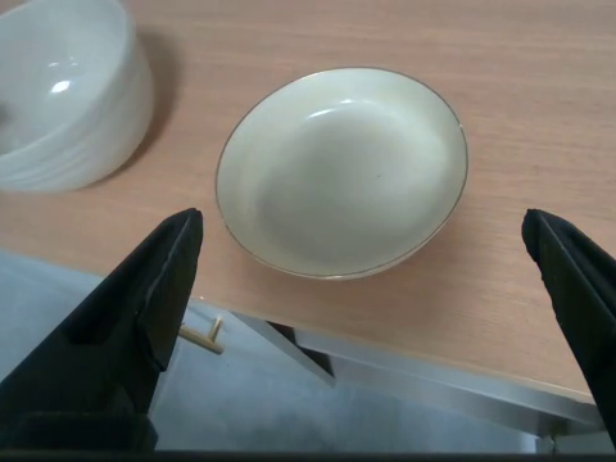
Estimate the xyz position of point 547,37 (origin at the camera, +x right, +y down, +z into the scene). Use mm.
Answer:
(162, -131, 273)

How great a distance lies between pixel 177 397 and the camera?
1.024 meters

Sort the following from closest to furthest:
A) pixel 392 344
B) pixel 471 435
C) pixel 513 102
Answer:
1. pixel 392 344
2. pixel 513 102
3. pixel 471 435

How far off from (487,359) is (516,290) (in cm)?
3.7

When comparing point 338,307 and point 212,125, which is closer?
point 338,307

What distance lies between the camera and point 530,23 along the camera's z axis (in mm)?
283

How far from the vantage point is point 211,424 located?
38.44 inches

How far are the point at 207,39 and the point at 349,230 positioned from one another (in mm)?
221

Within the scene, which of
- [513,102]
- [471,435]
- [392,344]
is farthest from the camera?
[471,435]

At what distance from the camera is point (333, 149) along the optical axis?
25.9 cm

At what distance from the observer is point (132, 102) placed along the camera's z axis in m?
0.250

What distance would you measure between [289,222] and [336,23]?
0.181 meters

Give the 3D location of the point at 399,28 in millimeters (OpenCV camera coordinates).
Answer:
(68, -150, 307)

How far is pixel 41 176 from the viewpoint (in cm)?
23.7

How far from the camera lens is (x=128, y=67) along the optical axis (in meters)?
0.242

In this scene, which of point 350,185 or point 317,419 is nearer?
point 350,185

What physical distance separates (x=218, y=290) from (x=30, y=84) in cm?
22.2

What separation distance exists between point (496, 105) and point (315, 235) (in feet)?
0.457

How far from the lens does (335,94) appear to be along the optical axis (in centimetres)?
26.6

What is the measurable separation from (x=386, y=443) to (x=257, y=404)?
30.2 cm

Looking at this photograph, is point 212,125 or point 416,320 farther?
point 212,125

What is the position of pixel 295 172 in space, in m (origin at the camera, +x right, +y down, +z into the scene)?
(-0.007, -0.035, 0.255)

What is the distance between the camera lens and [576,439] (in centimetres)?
50.9
